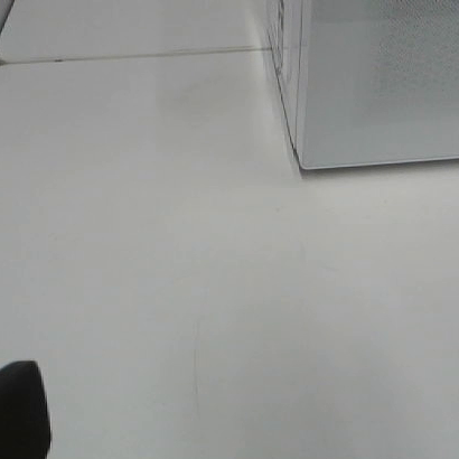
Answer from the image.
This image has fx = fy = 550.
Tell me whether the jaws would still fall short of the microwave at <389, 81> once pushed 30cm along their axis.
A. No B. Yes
B. Yes
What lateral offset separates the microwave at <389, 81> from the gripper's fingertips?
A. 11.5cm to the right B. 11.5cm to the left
A. 11.5cm to the right
